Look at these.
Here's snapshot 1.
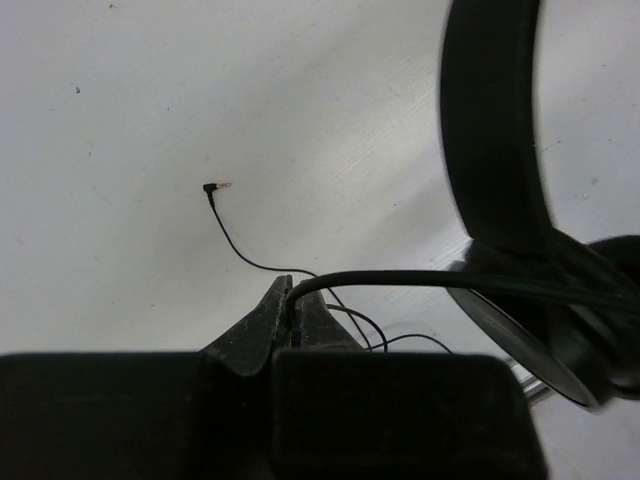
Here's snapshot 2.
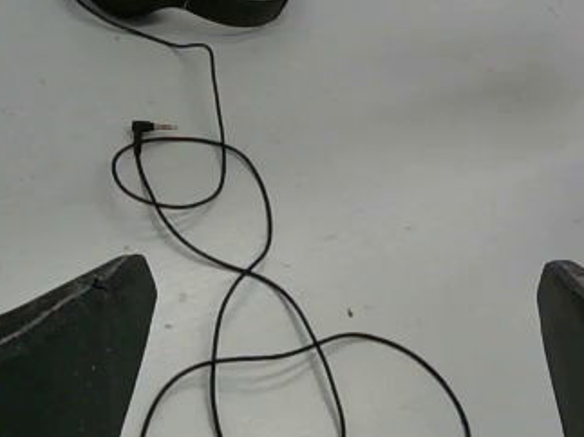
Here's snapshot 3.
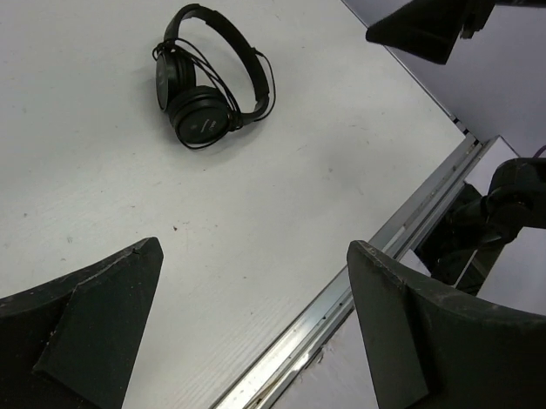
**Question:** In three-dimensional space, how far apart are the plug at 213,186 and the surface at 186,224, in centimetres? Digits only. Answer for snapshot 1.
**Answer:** 5.1

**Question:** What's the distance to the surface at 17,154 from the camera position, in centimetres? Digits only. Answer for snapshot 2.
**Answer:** 44.5

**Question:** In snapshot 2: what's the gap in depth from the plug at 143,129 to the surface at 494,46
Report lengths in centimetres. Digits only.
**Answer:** 15.0

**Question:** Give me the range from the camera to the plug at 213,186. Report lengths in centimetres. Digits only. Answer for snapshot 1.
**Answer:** 39.7

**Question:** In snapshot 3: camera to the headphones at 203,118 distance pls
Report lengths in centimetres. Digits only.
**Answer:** 37.2

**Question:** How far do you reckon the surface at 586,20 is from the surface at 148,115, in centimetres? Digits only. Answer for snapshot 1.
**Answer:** 41.8

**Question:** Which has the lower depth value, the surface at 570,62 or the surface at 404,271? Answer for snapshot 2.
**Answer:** surface at 404,271

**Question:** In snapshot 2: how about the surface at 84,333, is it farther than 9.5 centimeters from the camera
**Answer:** yes

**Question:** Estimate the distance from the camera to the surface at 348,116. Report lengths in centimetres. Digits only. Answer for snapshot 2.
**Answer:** 52.7

